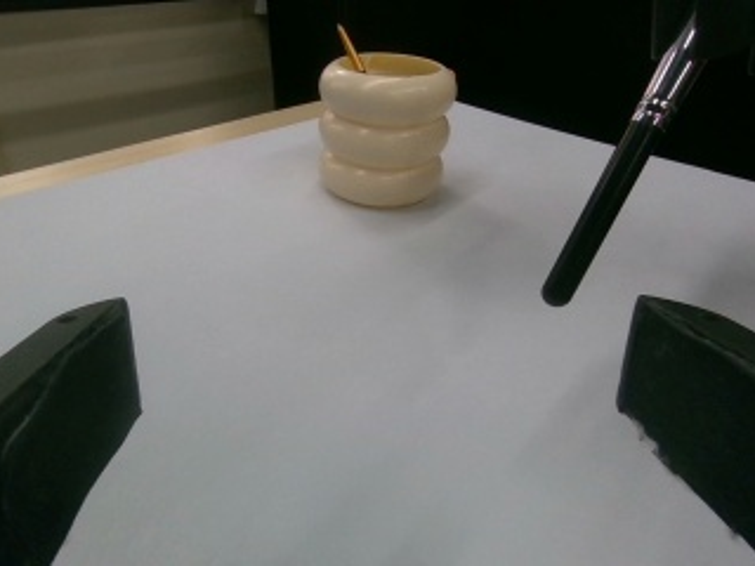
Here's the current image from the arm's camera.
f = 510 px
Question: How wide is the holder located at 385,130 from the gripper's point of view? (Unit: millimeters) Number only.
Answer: 95

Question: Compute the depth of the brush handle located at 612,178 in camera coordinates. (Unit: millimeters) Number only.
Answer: 186

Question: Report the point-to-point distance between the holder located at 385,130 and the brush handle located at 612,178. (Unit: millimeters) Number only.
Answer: 204

